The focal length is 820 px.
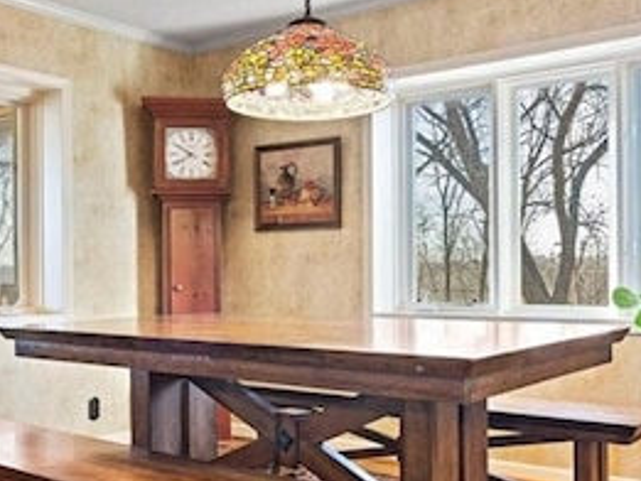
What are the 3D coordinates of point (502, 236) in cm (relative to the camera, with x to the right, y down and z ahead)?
(93, -1, 424)

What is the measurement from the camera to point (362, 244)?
4597mm

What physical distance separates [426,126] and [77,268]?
2.11 m

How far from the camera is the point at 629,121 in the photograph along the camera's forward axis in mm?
3896

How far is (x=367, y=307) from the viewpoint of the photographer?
4.57 meters

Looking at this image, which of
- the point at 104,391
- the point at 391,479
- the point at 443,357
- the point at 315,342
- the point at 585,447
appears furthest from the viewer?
the point at 104,391

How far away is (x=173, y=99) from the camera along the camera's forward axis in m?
4.87

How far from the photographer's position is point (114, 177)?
4.82 m

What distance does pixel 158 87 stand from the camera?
202 inches

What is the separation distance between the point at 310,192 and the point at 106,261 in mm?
1251

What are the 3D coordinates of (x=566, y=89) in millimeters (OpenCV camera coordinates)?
(1215, -743, 4119)

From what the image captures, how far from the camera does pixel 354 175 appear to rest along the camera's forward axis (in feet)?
15.1

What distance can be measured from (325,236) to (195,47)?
1580 mm

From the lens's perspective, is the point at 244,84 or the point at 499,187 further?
the point at 499,187

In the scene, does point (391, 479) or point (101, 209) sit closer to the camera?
point (391, 479)

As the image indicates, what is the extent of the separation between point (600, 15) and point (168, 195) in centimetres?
259

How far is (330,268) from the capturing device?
186 inches

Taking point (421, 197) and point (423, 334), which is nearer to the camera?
point (423, 334)

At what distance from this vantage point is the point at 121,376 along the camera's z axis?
4834 millimetres

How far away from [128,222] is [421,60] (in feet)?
6.41

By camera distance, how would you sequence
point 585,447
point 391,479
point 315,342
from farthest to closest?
point 391,479, point 585,447, point 315,342

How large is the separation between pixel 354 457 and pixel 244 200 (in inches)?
78.0

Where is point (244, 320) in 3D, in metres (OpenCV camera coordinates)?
(-0.32, 0.34, 3.41)
